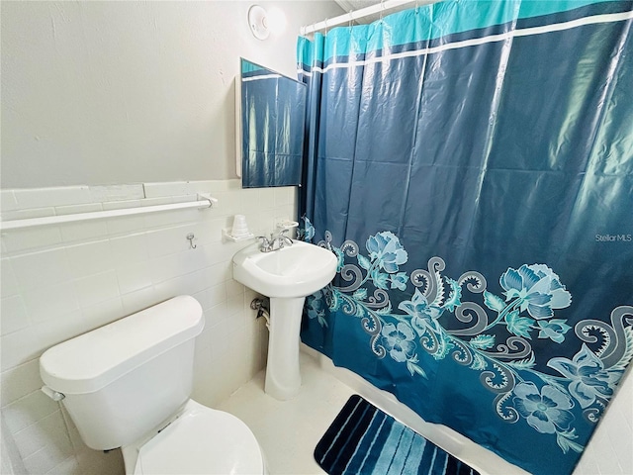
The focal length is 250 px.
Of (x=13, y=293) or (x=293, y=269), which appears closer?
(x=13, y=293)

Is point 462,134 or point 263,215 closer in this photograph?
point 462,134

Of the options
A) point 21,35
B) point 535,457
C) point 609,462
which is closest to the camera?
point 21,35

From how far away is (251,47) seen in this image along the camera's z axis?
1.09 metres

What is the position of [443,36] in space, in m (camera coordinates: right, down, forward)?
(0.50, -0.79, 1.00)

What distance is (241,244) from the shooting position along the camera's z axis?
1289 millimetres

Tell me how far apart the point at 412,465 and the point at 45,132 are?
6.23 ft

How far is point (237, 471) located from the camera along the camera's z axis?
29.6 inches

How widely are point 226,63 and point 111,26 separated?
377 mm

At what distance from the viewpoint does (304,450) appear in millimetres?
1250

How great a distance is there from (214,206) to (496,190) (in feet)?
3.74

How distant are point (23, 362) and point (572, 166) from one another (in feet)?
5.90

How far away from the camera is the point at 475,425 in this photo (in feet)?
3.84

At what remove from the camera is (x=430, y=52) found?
103cm

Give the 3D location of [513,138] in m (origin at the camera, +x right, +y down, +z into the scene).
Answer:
(0.72, -0.36, 0.92)

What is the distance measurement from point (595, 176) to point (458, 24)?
2.39ft

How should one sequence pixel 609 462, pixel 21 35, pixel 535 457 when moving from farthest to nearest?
pixel 535 457 → pixel 609 462 → pixel 21 35

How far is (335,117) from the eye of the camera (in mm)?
1317

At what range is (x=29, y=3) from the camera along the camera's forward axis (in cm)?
61

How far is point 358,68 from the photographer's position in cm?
121

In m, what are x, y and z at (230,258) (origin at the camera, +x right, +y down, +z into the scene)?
(-0.42, 0.10, 1.24)

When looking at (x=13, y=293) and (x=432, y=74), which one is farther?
(x=432, y=74)

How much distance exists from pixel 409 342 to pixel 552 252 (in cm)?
72
